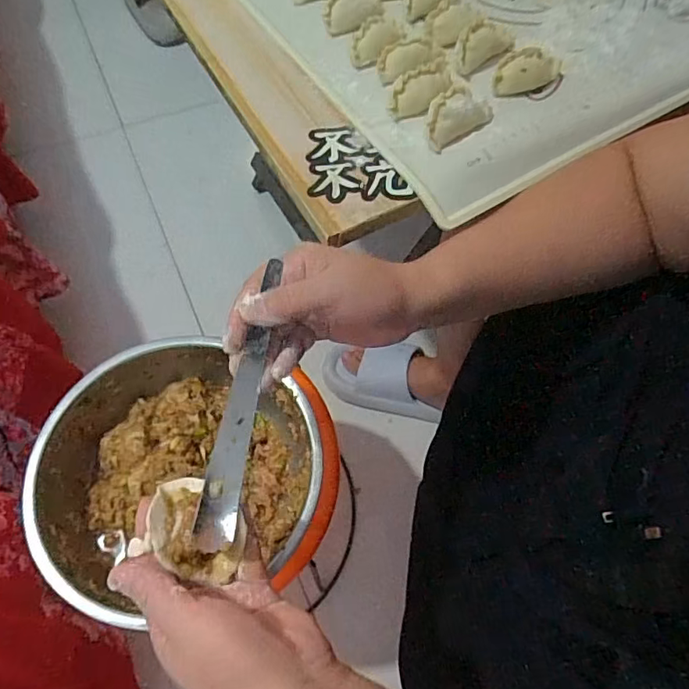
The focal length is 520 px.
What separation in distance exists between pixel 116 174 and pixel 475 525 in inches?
40.49

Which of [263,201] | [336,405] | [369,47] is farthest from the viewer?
[263,201]

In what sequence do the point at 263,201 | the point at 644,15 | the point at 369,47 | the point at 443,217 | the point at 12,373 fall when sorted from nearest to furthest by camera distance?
the point at 443,217 → the point at 369,47 → the point at 644,15 → the point at 12,373 → the point at 263,201

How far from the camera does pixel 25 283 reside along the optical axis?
0.784 m

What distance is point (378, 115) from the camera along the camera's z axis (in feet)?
1.269

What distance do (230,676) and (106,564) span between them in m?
0.242

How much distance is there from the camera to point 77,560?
0.408m

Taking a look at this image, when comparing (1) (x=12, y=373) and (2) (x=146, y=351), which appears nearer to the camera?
(2) (x=146, y=351)

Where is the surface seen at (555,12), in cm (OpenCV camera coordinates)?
(18.3, -28.8, 44.9)

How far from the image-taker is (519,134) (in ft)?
1.250

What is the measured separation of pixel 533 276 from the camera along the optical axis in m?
0.358

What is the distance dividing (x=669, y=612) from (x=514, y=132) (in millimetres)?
358

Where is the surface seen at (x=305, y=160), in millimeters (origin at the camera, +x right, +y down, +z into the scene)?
(-28, -132, 371)

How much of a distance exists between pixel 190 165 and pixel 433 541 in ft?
3.027

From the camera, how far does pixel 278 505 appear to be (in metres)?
0.470

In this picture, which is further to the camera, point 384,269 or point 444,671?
point 444,671

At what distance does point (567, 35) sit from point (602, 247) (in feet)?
0.686

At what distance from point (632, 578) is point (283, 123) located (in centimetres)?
42.9

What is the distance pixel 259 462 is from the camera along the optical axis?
481 mm

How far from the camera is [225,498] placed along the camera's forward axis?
306 mm

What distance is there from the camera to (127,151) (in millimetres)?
1111

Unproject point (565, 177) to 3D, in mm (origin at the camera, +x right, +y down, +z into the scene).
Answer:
(157, -119, 369)

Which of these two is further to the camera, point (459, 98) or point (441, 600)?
point (441, 600)
